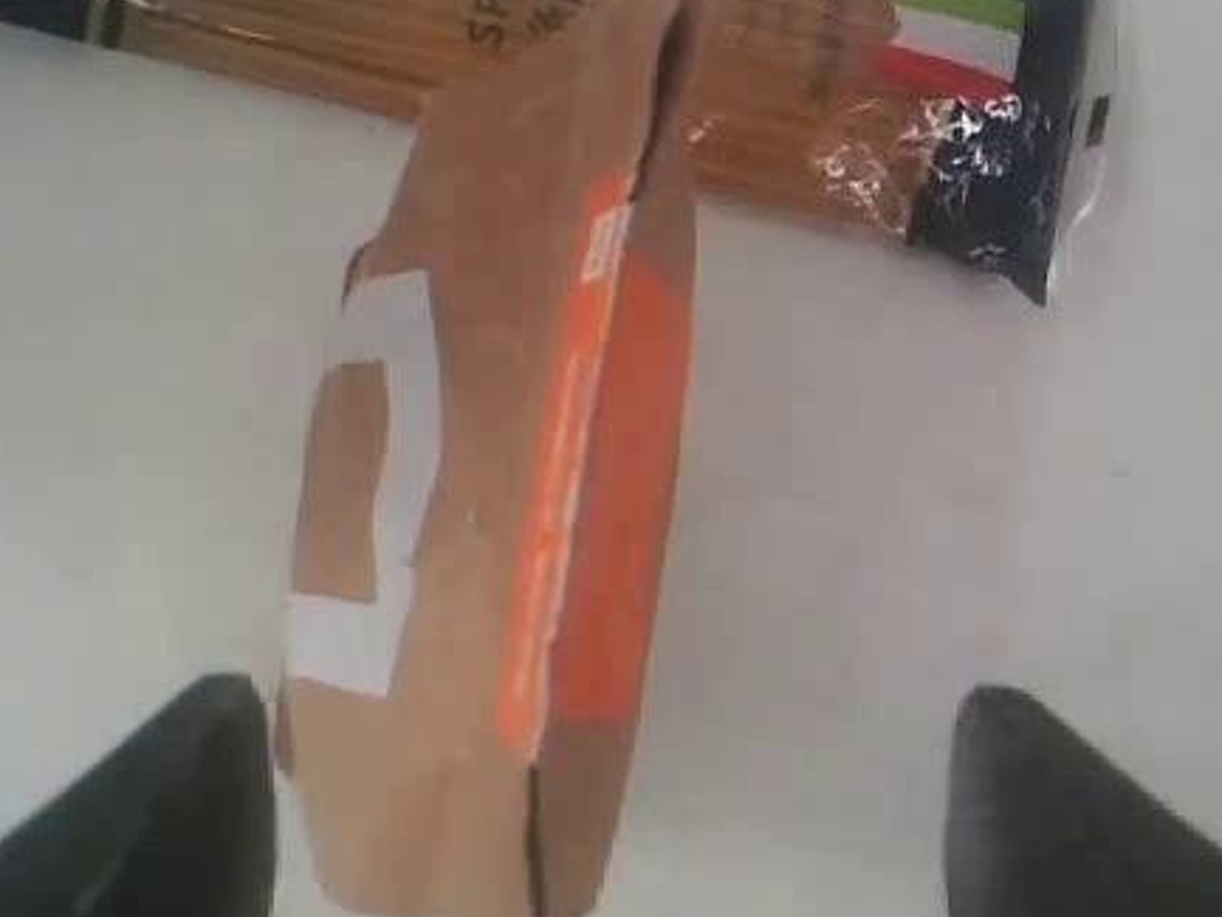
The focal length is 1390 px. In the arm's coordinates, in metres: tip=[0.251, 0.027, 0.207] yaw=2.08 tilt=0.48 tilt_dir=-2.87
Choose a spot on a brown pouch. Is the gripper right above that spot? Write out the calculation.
Brown pouch: at (495, 418)
Spot straight below the gripper: (549, 721)
Gap right in the image ≈ -0.006 m
Gap up in the image ≈ 0.038 m
Image right, in the arm's axes = (cos(yaw), sin(yaw)) = (cos(2.08), sin(2.08)) = (-0.487, 0.873)
Image up, in the arm's axes = (-sin(yaw), cos(yaw)) = (-0.873, -0.487)
Move = gap right · image right + gap up · image up = -0.006 · (-0.487, 0.873) + 0.038 · (-0.873, -0.487) = (-0.030, -0.024) m
New position = tip + move = (0.251, 0.027) + (-0.030, -0.024) = (0.221, 0.003) m
Distance to move = √((-0.030)² + (-0.024)²) = 0.038 m
Lined up (within 0.02 m)? 0.038 ≥ 0.02, so no
